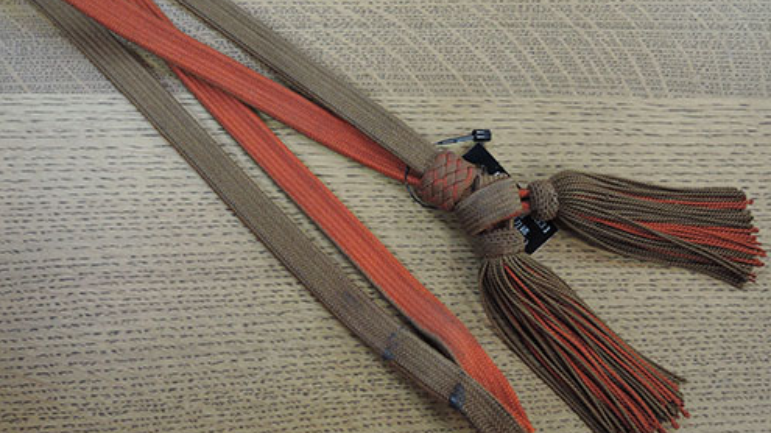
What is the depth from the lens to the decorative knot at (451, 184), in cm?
23.8
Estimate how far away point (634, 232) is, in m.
0.225
